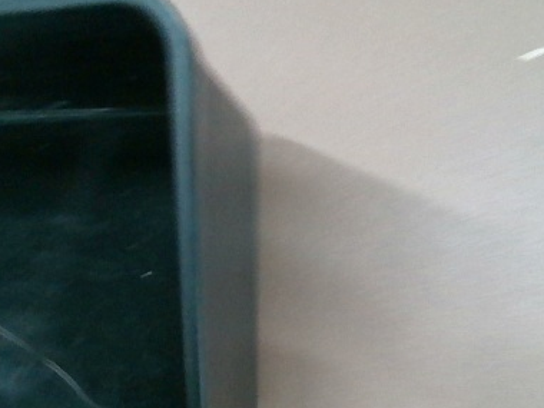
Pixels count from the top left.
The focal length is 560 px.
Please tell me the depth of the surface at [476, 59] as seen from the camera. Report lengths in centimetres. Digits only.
21.8

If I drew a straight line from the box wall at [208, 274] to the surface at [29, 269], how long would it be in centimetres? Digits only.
13.7

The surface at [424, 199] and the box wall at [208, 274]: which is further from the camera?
surface at [424, 199]

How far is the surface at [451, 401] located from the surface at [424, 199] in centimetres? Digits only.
8.1

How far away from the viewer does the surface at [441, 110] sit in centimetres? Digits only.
22.0

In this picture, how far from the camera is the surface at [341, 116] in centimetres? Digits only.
22.5

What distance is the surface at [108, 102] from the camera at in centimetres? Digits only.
19.3

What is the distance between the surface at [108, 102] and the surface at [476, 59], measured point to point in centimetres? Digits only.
13.7

